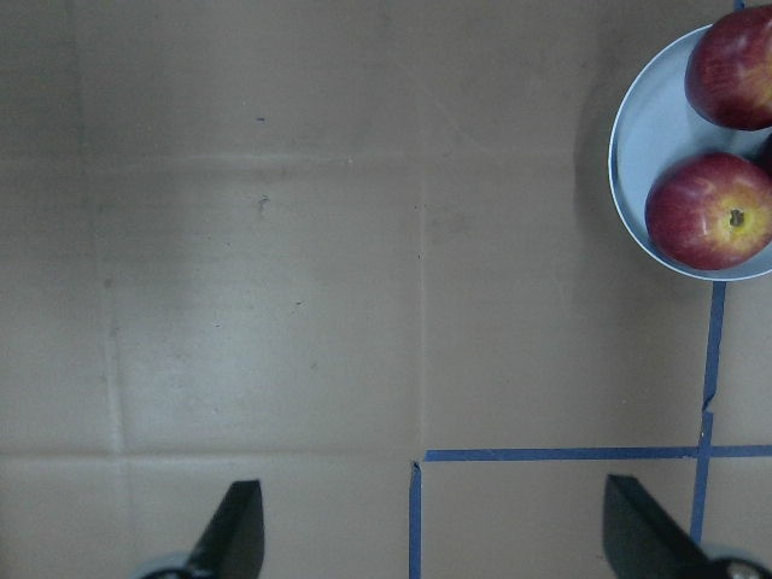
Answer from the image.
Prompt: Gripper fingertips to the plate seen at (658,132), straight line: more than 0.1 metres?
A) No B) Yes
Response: B

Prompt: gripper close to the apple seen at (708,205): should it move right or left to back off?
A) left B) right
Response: A

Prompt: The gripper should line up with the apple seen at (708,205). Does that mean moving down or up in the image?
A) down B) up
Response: B

